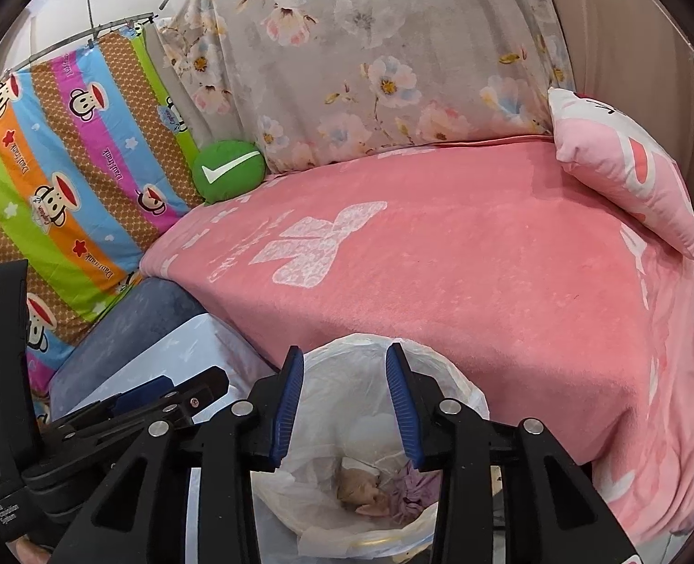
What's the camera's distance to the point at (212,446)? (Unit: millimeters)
About 63 millimeters
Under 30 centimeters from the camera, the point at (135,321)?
Nope
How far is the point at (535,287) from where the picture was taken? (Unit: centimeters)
About 28.1 centimeters
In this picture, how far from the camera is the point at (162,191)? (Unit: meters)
About 1.011 meters
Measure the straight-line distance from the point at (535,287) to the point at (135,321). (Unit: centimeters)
About 98.8 centimeters
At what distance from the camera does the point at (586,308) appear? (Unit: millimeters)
About 230 millimeters
